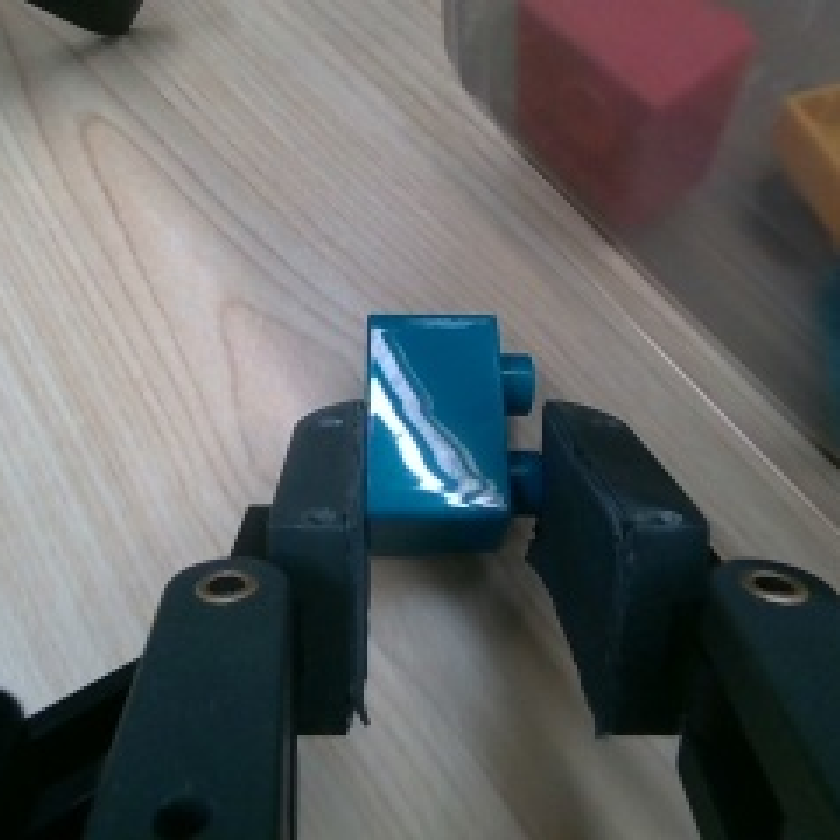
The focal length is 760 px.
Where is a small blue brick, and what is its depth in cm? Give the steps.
Pixel: (449, 390)
Endpoints: (451, 316), (451, 551)
Span in the image = 551 − 316 = 235 px
True span ≈ 3.0 cm
Distance = focal length × true span / span in the image = 760 × 3.0 / 235 = 9.7 cm
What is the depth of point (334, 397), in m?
0.125
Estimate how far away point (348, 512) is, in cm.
7.3
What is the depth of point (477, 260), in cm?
13.7
